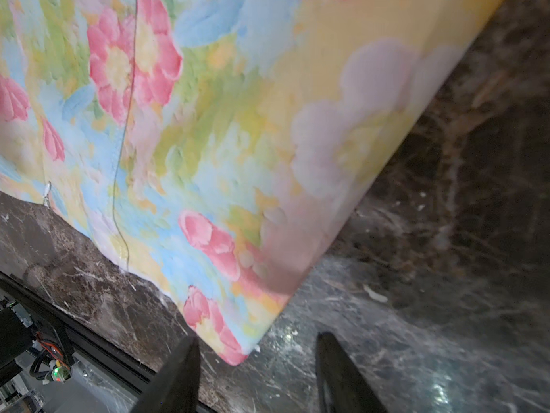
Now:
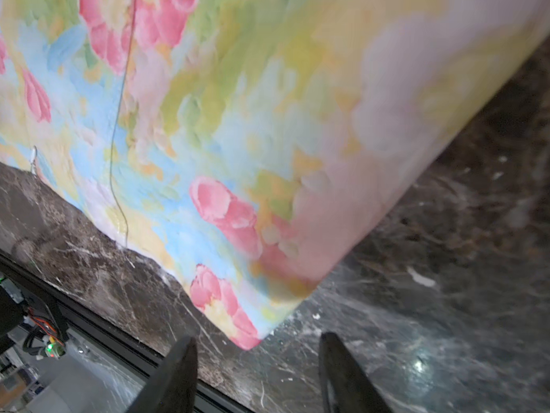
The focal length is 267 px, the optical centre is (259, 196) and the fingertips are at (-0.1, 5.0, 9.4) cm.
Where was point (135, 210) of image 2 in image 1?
[134, 237]
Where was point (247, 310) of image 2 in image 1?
[231, 327]
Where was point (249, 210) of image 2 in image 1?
[228, 237]
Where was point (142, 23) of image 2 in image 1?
[139, 86]
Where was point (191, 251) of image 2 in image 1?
[183, 273]
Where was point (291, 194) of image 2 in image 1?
[258, 225]
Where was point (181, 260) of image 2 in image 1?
[175, 282]
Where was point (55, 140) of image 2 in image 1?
[68, 177]
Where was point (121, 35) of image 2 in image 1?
[123, 94]
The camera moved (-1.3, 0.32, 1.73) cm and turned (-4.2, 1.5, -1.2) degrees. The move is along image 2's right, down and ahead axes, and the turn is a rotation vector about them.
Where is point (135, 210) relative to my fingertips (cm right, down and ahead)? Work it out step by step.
Same point in image 1: (134, 237)
Lens distortion: small
With the camera's turn undone = (134, 237) rotated by (4.2, -1.5, 1.2) degrees = (126, 215)
Disparity in x = 126 - 135 = -9 px, too small to triangulate
Depth ≈ 13.2 cm
Right of the camera = (x - centre x) * depth / focal length = (135 - 259) * 13.2 / 267 = -6.1 cm
Down from the camera = (y - centre y) * depth / focal length = (210 - 196) * 13.2 / 267 = 0.7 cm
From the fingertips = (right, down, depth) - fingertips = (-6.1, 0.7, 13.2) - (-0.1, 5.0, 9.4) = (-6.0, -4.3, 3.8) cm
Between the fingers? no
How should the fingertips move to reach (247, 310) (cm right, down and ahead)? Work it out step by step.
Same point in image 1: (231, 327)
Lens distortion: small
With the camera's turn undone = (231, 327) rotated by (4.2, -1.5, 1.2) degrees = (222, 303)
Disparity in x = 222 - 247 = -25 px
Pixels from centre = 222 - 259 = -37 px
Depth = (focal length * move right - pixels from centre * move ahead) / disparity = (267 * (-1.3) - (-37) * 1.73) / (-25) = (-347.1 - (-64.01)) / (-25) = -283.09 / (-25) = 11.3 cm
Right of the camera ≈ -0.5 cm
Down from the camera ≈ 4.5 cm
From the fingertips = (right, down, depth) - fingertips = (-0.5, 4.5, 11.3) - (-0.1, 5.0, 9.4) = (-0.4, -0.5, 1.9) cm
Between the fingers? no
